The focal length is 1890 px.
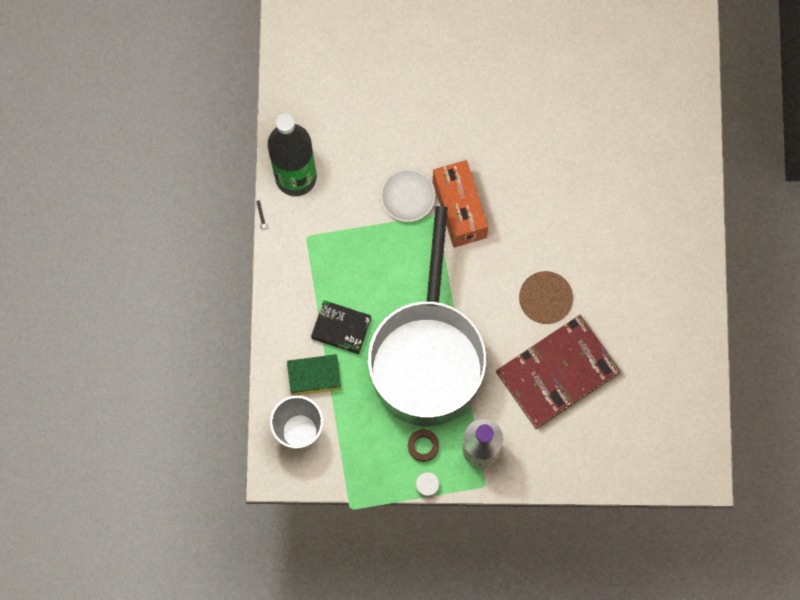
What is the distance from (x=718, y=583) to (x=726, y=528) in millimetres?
116

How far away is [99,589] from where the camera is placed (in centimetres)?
391.6

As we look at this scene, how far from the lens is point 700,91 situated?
3457 millimetres

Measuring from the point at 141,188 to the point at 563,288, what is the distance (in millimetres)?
1158

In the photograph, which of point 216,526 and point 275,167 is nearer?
point 275,167

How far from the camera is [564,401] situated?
329.8 centimetres

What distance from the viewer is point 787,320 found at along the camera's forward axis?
13.258 feet

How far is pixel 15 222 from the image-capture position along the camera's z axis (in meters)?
4.103

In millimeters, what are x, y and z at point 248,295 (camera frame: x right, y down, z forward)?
(-325, -10, 4061)

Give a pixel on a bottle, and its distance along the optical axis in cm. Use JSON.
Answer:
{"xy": [292, 157], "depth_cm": 321.9}

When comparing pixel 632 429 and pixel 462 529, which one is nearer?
pixel 632 429

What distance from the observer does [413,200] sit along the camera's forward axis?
340.7 centimetres

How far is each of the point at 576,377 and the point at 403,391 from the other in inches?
11.96

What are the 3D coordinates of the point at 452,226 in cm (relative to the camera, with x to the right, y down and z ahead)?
(9.2, -12.9, 332.2)

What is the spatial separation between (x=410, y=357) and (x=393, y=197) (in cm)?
29.6

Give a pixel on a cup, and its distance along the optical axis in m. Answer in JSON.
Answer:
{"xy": [296, 422], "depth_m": 3.314}

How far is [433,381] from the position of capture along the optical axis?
10.923 ft

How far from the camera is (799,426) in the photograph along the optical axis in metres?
3.987
